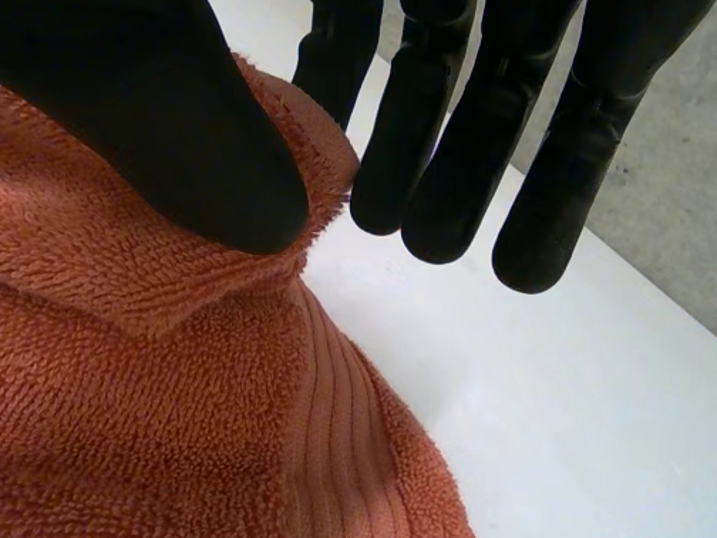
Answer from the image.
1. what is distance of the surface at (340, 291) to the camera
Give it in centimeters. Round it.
39
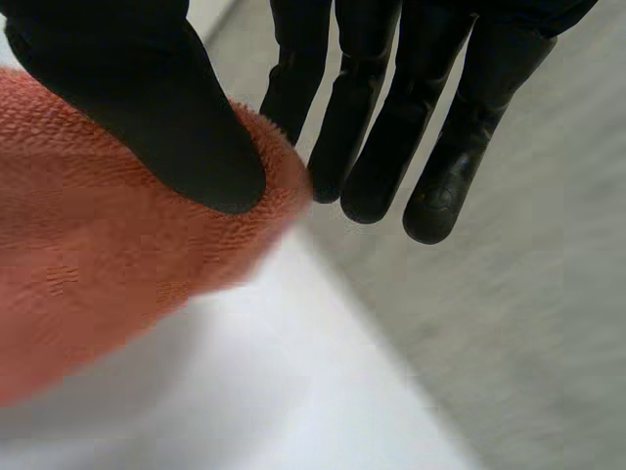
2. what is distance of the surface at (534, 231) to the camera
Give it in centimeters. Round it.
56
